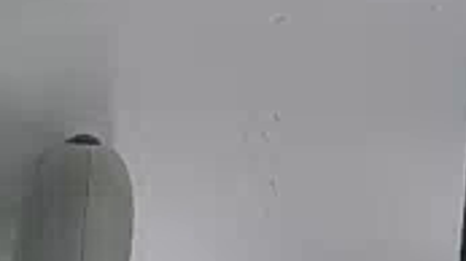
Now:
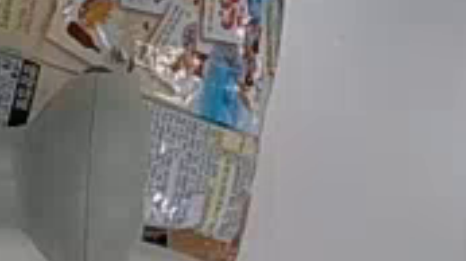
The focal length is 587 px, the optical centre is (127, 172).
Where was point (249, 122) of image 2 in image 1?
out of view
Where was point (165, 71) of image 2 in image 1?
out of view
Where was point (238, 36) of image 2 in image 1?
out of view
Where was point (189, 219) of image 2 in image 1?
out of view
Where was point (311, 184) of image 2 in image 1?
out of view
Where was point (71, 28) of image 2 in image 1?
out of view
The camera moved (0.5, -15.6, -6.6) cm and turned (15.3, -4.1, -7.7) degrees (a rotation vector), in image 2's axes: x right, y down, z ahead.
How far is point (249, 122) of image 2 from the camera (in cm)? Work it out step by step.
In image 1: out of view, so can't triangulate
Estimated depth ≈ 32.8 cm
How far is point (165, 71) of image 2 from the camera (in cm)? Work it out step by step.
In image 1: out of view, so can't triangulate
Estimated depth ≈ 29.6 cm
